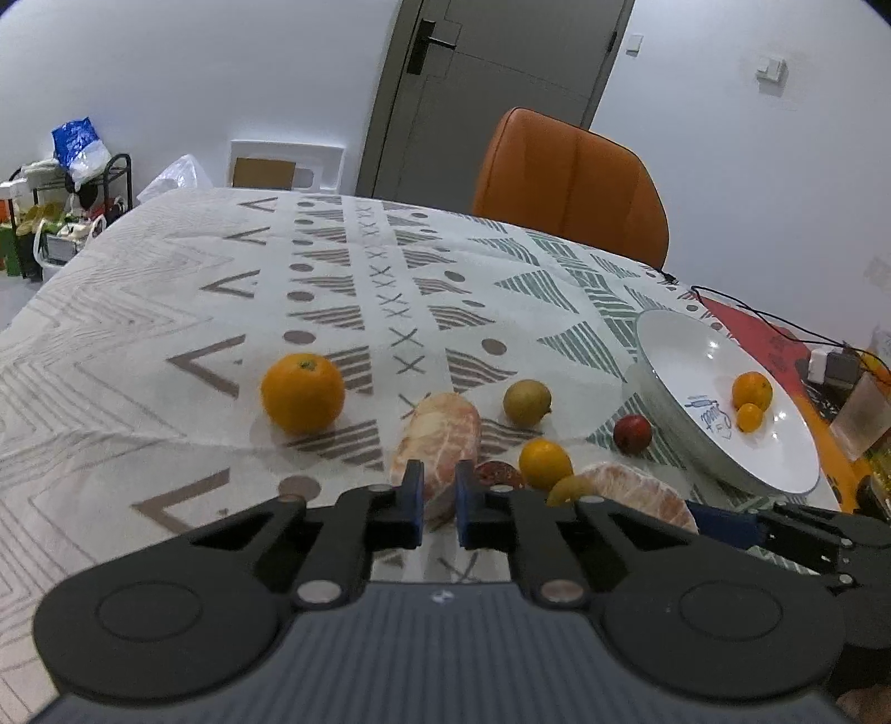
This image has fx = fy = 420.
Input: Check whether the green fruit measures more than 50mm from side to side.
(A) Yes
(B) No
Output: B
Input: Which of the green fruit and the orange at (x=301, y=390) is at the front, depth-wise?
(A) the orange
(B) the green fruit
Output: A
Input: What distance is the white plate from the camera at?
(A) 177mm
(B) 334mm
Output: B
